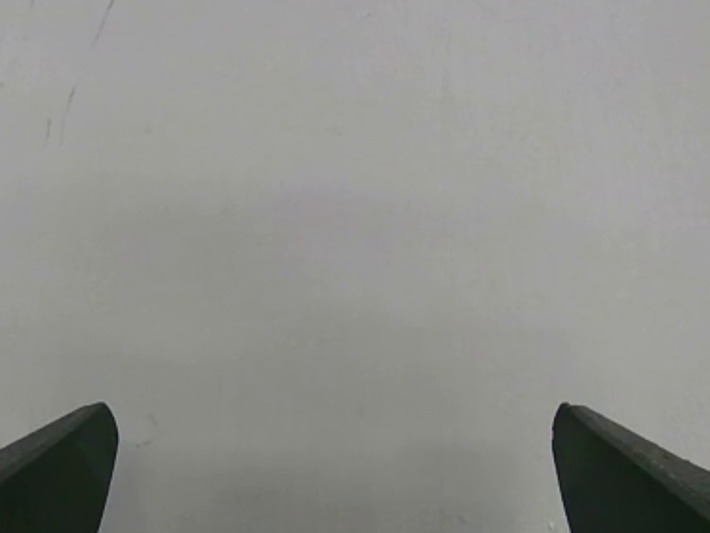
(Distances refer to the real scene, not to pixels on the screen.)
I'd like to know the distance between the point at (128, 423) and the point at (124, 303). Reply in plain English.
The distance separating the point at (128, 423) and the point at (124, 303) is roughly 35 mm.
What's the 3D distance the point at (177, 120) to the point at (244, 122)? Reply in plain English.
distance from the point at (177, 120) to the point at (244, 122) is roughly 21 mm
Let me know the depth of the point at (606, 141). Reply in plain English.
Seen from the camera, the point at (606, 141) lies at a depth of 234 mm.
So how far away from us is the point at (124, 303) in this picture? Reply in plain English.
The point at (124, 303) lies at roughly 210 mm from the camera.
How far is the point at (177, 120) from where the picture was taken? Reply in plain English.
From the viewpoint of this photo, the point at (177, 120) is 239 mm away.
